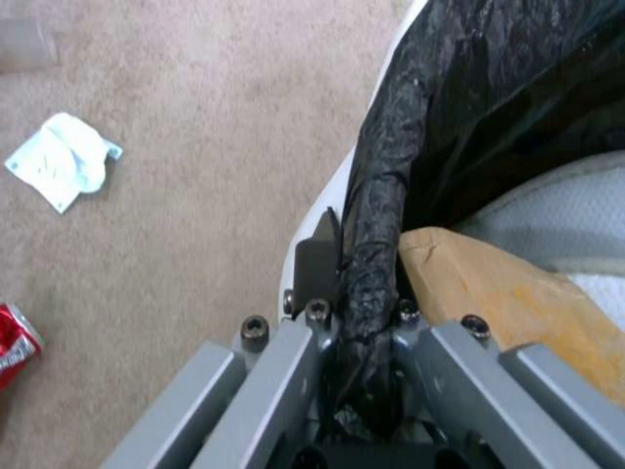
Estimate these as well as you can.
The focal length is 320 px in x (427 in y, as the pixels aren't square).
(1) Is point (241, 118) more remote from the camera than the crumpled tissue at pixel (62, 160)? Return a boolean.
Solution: true
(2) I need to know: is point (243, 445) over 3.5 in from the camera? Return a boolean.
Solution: false
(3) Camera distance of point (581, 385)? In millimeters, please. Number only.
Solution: 69
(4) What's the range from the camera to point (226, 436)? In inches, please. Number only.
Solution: 2.4
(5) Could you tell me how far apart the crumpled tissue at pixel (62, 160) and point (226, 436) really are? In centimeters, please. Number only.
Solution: 49.4
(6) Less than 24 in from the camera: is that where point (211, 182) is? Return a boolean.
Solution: true
